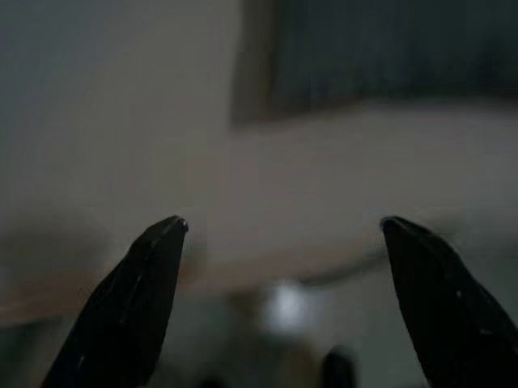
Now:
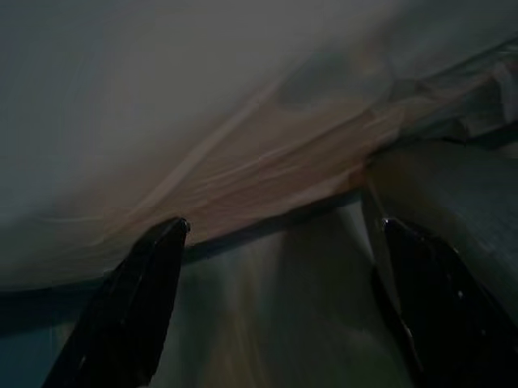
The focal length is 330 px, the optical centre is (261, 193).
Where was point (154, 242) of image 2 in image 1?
on the gripper
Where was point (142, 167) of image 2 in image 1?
out of view
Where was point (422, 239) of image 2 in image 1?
on the gripper
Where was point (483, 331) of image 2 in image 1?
on the gripper
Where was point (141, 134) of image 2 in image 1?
out of view
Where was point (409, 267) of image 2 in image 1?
on the gripper
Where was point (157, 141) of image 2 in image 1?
out of view
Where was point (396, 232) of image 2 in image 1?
on the gripper
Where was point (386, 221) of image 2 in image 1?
on the gripper
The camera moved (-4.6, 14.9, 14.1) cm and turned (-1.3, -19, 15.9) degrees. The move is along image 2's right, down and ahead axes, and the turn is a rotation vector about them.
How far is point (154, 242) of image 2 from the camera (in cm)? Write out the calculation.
Match in image 1: it moves with the camera, so can't triangulate
Depth by eye: about 8.7 cm
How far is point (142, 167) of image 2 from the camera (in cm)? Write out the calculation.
Match in image 1: out of view, so can't triangulate
Depth by eye: about 19.7 cm
